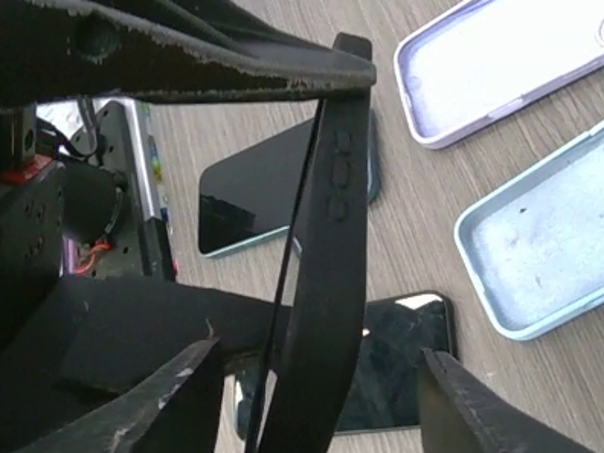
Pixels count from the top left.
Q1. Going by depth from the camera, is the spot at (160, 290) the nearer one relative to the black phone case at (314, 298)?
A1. no

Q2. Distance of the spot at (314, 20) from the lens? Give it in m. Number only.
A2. 0.469

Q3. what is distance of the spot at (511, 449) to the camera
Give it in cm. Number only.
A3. 8.3

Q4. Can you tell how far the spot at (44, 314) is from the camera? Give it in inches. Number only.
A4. 7.5

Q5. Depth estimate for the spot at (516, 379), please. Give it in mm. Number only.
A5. 310

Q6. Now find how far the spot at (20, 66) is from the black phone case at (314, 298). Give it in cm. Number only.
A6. 6.1

